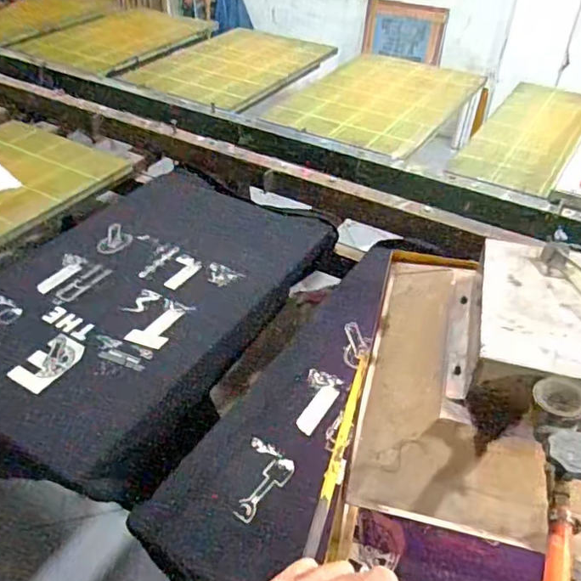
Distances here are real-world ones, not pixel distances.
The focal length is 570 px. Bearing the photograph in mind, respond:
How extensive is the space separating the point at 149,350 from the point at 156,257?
211 millimetres

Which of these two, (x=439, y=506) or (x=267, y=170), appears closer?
(x=439, y=506)

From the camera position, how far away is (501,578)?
1.889 ft

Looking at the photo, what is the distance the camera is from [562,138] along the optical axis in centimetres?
130.4

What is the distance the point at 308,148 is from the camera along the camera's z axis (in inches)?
47.74

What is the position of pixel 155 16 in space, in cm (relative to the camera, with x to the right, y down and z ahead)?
(-50.7, -102.4, 211.2)

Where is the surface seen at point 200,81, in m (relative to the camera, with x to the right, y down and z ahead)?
(-0.246, -0.574, 1.549)

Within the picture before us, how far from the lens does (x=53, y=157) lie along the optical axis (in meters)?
1.315

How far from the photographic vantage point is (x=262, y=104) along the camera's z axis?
1480 millimetres

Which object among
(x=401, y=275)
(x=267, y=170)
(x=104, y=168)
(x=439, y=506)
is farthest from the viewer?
(x=104, y=168)

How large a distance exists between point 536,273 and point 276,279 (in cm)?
43.3

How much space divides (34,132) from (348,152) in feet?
2.549

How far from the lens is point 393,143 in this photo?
4.276 feet

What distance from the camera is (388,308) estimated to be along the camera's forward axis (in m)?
0.794

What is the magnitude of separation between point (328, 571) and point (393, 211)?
80.3 cm

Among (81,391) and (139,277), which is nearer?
(81,391)

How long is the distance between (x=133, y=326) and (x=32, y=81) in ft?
3.519

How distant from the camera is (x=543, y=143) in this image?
129.1 centimetres

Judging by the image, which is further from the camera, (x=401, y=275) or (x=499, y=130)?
(x=499, y=130)

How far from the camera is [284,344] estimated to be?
2.735 ft

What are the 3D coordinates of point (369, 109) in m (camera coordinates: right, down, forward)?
(0.205, -0.469, 1.466)

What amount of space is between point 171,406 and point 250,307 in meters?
0.207

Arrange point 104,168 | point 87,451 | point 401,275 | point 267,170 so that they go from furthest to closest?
point 104,168 → point 267,170 → point 401,275 → point 87,451
